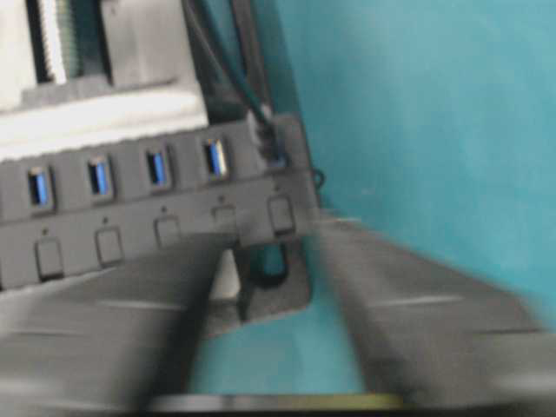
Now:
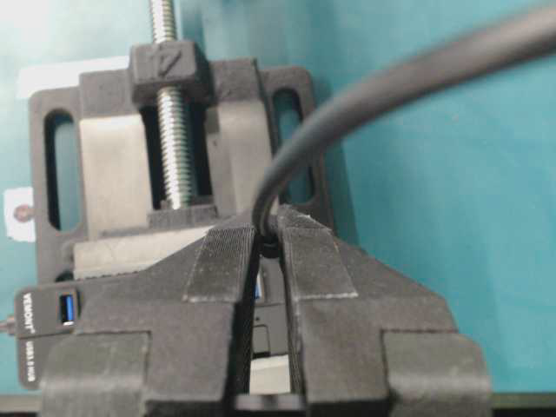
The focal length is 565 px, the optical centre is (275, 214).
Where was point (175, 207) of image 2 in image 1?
[58, 82]
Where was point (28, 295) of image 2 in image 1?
out of view
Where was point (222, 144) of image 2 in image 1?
[122, 12]
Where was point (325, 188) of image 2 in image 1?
[258, 64]
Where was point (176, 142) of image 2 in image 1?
[57, 5]
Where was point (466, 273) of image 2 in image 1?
[439, 156]
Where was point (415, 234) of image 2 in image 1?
[374, 114]
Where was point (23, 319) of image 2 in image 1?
out of view
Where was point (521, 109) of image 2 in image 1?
out of view
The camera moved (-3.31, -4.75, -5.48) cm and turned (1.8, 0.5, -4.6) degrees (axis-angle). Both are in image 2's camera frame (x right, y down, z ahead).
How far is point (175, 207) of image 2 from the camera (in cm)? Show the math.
In image 1: (58, 82)
Lens distortion: small
Without the rotation = (58, 82) rotated by (-1.8, -0.5, 4.6) degrees = (64, 83)
Parallax in y = 83 − 207 = -124 px
Pixels from centre = 83 − 214 = -131 px
Depth = (focal length × move down − pixels from centre × move ahead) ÷ parallax = (565 × (-4.75) − (-131) × (-5.48)) ÷ (-124) = (-2683.75 − 717.88) ÷ (-124) = -3401.63 ÷ (-124) = 27.4 cm
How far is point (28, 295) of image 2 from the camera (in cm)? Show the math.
In image 1: out of view, so can't triangulate
Estimated depth ≈ 25.1 cm
